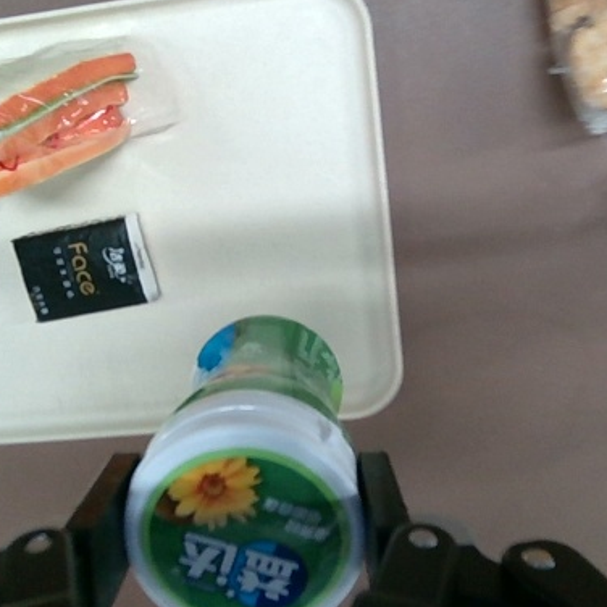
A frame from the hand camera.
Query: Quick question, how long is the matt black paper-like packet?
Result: 7.5 cm
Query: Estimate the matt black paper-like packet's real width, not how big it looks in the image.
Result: 5.1 cm
